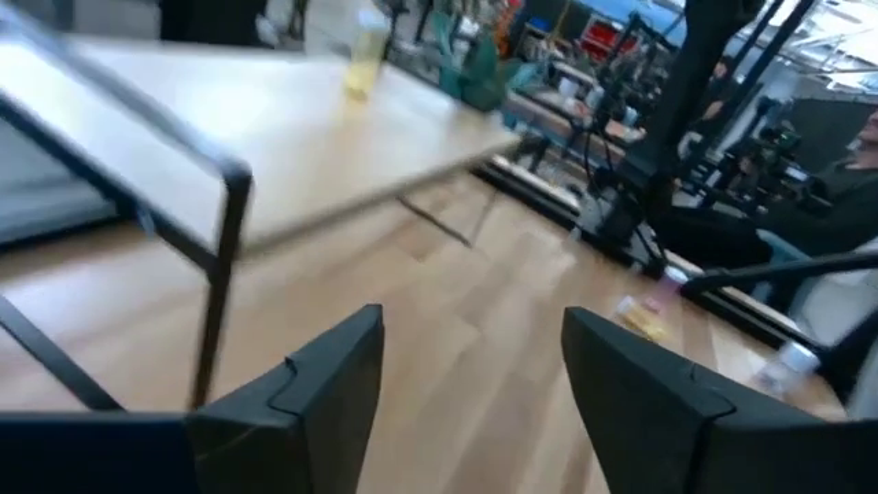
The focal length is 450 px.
> lateral/vertical alignment correction for the bottle at 373,22
(Unit: cm) Return JSON. Count right and up as positive.
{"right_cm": -6.6, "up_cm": 10.7}
> Tell me whether the jaws would still fall short of the bottle at 373,22 once pushed 10 centimeters along their axis. Return JSON.
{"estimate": true}
